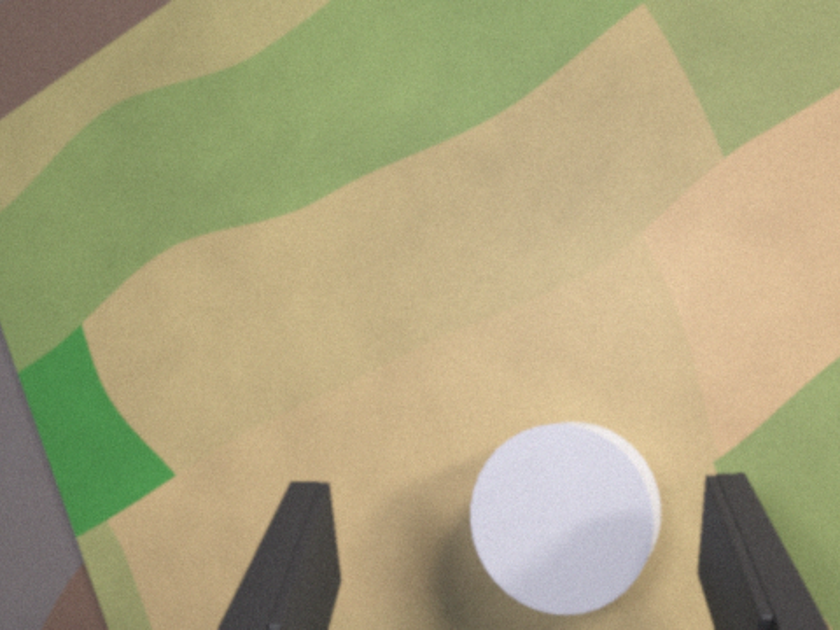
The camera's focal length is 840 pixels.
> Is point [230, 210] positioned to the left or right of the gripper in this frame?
Left
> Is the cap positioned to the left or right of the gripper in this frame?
Right
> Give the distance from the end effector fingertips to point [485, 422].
Approximately 4.1 cm
